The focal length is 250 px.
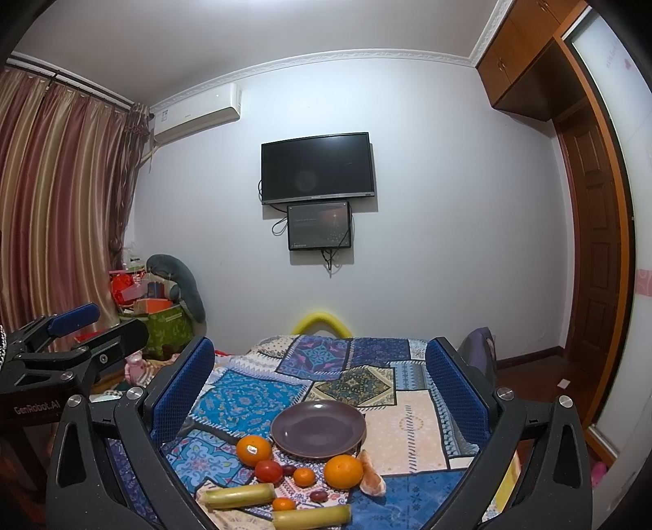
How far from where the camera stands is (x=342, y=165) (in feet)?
4.843

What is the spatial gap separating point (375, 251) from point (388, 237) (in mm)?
125

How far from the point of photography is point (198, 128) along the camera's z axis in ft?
5.496

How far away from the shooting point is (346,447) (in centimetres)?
37.8

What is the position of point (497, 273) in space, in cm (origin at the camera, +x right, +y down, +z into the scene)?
(123.5, 2.4, 142.2)

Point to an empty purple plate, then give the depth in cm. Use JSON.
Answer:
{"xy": [318, 427], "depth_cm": 46.2}

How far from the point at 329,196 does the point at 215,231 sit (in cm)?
85.7

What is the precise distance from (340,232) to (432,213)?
61.9 cm

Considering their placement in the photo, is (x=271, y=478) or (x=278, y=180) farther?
(x=278, y=180)

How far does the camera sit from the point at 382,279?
61.32 inches

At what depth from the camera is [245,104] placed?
1606mm

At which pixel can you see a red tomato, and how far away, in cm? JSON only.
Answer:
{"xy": [268, 472], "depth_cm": 30.0}

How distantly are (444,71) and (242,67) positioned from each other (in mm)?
1652

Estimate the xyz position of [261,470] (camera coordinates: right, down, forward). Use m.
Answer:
(-0.092, 0.321, 0.303)

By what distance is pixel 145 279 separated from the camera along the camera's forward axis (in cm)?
158.4

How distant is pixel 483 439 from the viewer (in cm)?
5.7

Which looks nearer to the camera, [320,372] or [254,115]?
[320,372]

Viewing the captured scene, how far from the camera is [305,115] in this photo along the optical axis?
154.7 cm

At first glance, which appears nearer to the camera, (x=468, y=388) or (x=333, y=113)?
(x=468, y=388)
